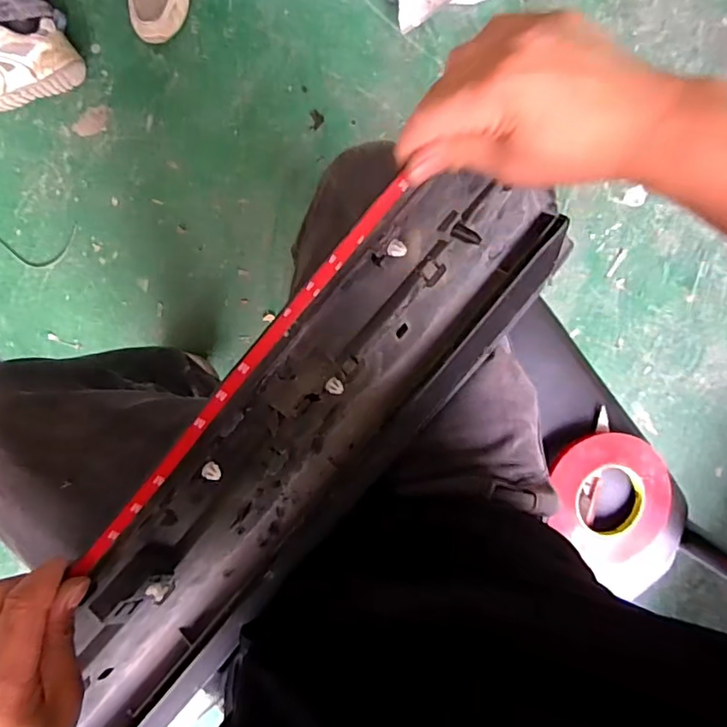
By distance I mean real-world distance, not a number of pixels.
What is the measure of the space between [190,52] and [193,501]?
942 millimetres

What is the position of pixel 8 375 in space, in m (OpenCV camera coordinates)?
(-0.356, 0.012, 0.496)

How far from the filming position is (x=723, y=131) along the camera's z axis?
0.937ft

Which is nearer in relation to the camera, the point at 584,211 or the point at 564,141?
the point at 564,141

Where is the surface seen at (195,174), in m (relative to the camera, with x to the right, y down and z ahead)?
(-0.335, -0.372, 1.021)

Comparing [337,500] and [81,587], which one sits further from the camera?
[337,500]

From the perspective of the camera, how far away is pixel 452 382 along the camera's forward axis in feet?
1.588

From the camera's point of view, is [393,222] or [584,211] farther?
[584,211]

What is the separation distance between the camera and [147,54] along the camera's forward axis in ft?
3.239

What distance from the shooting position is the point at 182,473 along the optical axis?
351 millimetres

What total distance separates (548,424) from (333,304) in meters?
0.350

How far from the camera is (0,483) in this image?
446 mm

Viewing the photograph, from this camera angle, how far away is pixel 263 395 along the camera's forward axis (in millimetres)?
385

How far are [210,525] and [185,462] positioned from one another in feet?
0.291

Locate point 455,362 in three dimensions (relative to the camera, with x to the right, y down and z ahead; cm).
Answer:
(7.7, -0.1, 48.3)

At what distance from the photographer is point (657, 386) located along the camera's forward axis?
1.102 metres

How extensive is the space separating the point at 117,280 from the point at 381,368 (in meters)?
0.787

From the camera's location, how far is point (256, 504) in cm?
43.7

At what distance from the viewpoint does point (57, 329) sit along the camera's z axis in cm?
104.0

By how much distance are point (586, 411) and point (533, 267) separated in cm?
22.3

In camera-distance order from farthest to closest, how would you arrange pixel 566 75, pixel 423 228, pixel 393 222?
pixel 423 228 > pixel 393 222 > pixel 566 75

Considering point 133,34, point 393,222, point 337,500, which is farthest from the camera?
point 133,34

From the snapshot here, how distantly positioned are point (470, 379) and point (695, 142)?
0.257m
